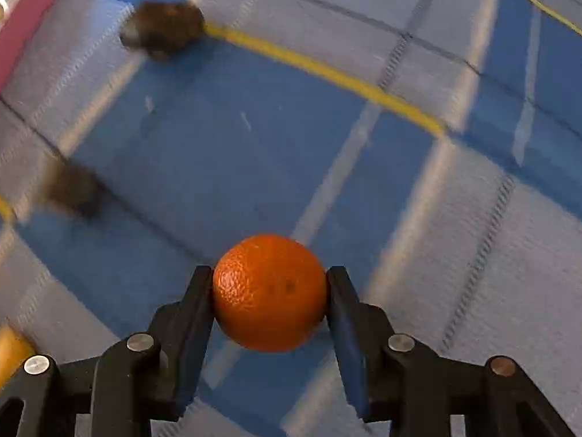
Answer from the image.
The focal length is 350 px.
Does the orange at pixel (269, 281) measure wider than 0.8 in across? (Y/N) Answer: Y
